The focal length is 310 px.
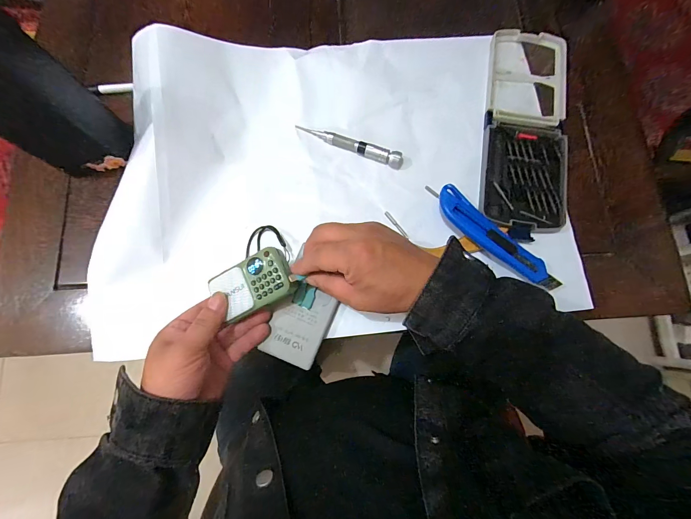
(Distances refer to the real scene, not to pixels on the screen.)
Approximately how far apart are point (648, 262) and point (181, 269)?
1.940ft

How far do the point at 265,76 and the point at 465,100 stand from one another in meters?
0.28

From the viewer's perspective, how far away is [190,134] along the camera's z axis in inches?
15.43

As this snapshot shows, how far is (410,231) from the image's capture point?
1.297 feet

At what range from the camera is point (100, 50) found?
459 millimetres

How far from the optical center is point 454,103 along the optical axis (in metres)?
0.43

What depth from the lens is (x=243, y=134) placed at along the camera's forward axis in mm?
419

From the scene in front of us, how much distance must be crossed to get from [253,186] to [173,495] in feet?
1.10

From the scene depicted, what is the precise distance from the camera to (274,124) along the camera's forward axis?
1.404ft

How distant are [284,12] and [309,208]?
350 millimetres

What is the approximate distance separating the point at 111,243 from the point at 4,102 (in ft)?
0.54

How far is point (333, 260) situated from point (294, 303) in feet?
0.37

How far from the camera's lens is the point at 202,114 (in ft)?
1.31

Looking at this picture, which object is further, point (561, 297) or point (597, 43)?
point (597, 43)

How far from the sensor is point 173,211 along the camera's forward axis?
1.278ft

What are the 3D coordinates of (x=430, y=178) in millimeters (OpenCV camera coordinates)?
(111, -106, 413)

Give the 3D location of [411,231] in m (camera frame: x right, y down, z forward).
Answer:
(0.083, -0.036, 0.395)

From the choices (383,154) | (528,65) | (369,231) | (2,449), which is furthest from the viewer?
(2,449)

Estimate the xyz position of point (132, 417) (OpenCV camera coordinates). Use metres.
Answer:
(-0.187, 0.138, 0.276)

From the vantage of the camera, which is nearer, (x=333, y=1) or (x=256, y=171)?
(x=256, y=171)

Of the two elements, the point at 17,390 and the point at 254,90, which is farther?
the point at 17,390

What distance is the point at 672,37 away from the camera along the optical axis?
80.3cm

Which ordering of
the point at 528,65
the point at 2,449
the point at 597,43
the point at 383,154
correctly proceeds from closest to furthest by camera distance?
1. the point at 383,154
2. the point at 528,65
3. the point at 597,43
4. the point at 2,449
